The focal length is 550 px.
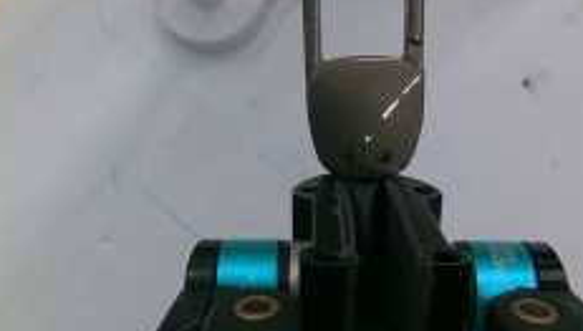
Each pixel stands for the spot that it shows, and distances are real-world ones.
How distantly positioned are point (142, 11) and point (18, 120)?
88 millimetres

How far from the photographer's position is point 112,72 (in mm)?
294

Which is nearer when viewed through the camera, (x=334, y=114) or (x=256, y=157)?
(x=334, y=114)

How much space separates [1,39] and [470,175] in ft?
0.850

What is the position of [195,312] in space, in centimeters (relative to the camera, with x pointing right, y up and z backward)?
(-1.4, -2.2, -8.1)

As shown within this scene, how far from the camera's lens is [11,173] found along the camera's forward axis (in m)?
0.291

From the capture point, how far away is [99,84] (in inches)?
11.57

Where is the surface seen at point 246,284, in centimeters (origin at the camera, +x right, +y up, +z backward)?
(-0.7, -1.9, -8.6)

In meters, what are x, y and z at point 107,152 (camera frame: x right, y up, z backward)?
(-0.096, 0.006, -0.288)

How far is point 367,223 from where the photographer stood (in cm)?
11.4

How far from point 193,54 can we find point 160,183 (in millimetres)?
70

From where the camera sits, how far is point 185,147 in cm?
28.5

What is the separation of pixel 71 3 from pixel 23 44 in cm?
3.4

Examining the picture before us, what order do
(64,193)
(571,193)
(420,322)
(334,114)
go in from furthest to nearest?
1. (64,193)
2. (571,193)
3. (334,114)
4. (420,322)

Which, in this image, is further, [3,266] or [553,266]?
[3,266]

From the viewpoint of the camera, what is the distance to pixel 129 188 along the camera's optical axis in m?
0.284

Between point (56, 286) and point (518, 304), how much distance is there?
0.855 feet

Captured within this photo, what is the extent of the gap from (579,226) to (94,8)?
27.4cm

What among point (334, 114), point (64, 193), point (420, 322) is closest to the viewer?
point (420, 322)

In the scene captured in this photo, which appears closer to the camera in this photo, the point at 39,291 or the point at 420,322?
the point at 420,322

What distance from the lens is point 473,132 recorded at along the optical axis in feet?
0.896

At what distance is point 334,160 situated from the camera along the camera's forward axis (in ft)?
0.396

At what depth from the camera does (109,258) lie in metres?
0.280
